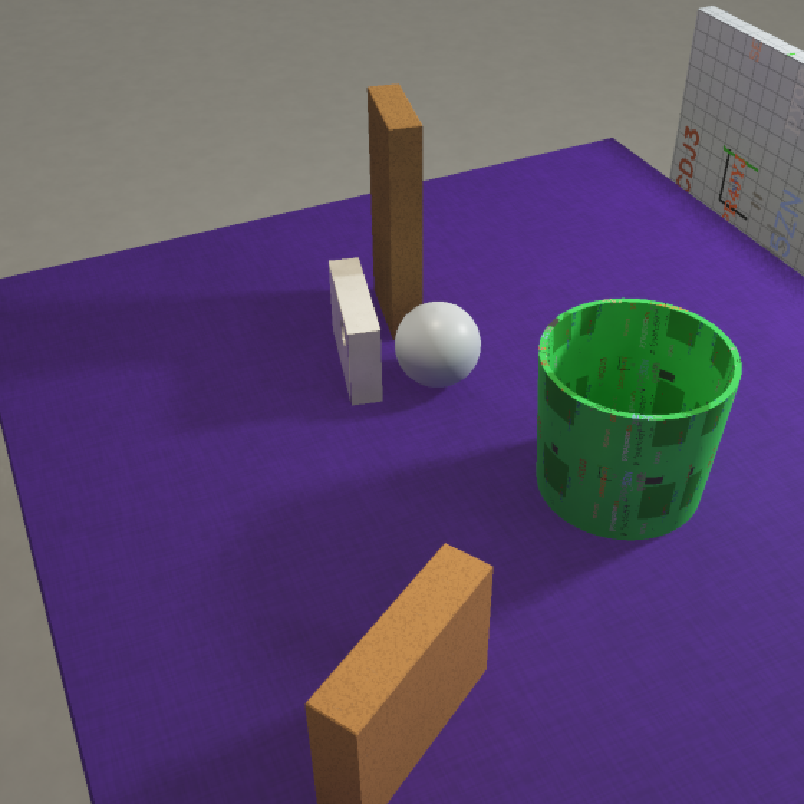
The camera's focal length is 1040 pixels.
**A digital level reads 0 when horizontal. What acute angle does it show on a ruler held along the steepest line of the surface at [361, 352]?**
90 deg.

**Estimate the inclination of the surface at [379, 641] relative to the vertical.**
90 deg.

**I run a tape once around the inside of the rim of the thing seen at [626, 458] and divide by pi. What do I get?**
12cm.

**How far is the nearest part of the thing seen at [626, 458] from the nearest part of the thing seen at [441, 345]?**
8cm.

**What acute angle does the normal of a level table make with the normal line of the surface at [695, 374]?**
87 deg.

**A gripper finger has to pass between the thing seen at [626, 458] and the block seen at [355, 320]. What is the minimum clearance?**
13cm.

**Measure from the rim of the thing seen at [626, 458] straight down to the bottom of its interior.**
11cm.

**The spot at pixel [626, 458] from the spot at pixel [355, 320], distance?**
24cm.

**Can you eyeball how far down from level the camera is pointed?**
40 deg.

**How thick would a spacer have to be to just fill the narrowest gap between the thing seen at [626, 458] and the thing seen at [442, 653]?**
13cm.

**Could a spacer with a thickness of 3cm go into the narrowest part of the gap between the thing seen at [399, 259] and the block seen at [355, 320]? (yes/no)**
No.

